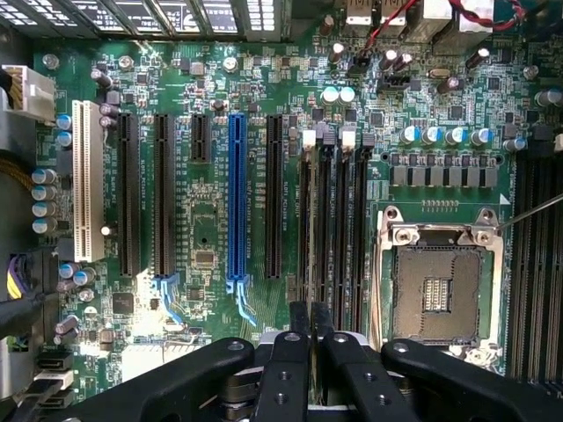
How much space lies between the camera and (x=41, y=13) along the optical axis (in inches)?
6.47

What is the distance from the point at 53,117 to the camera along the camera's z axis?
18.9cm

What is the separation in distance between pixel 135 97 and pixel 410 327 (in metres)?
0.204

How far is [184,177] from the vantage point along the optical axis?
195 millimetres

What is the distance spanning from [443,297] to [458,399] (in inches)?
4.92

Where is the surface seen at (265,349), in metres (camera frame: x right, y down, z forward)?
(-0.005, 0.043, 0.112)

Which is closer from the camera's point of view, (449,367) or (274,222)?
(449,367)

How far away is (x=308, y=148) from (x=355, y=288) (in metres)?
0.083

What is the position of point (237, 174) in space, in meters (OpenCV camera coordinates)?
(-0.024, -0.022, 0.188)

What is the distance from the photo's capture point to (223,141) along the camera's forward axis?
0.636 feet

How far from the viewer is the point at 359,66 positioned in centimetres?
18.1

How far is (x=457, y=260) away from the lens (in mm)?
198

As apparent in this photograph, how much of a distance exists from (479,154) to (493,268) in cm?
6.7

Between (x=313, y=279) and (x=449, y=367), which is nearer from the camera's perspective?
(x=449, y=367)

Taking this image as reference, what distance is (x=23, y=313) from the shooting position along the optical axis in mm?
140

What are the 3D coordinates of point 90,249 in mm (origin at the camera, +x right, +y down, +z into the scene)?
(-100, 18, 181)

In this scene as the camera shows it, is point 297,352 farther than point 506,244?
No

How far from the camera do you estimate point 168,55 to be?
7.50 inches

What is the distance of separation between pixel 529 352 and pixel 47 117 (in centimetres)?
30.4

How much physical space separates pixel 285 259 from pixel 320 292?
0.027 m

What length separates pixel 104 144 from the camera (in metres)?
0.191
